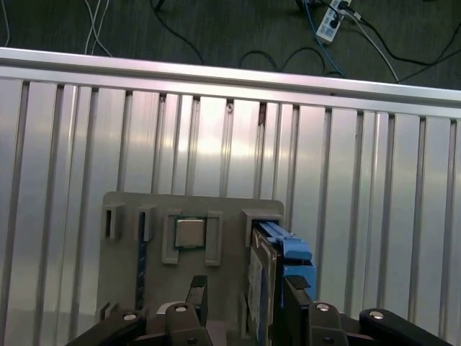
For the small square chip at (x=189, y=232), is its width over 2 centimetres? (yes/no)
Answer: Yes.
